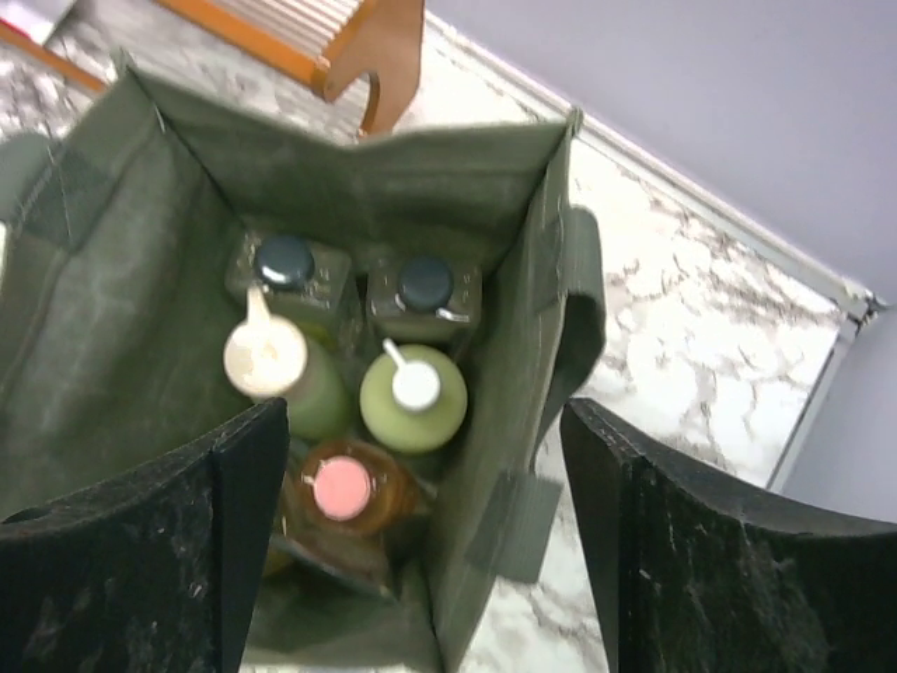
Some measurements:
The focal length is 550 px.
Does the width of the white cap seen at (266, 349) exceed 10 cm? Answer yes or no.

No.

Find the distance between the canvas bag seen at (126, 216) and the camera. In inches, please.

Roughly 10.3 in.

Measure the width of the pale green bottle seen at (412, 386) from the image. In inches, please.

roughly 3.0 in

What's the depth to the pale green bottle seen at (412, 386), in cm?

The camera is 34.0 cm from the pale green bottle seen at (412, 386).

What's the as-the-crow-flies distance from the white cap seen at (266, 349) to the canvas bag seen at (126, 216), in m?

Around 0.101 m, point to point.

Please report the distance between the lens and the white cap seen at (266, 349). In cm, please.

The camera is 32.2 cm from the white cap seen at (266, 349).

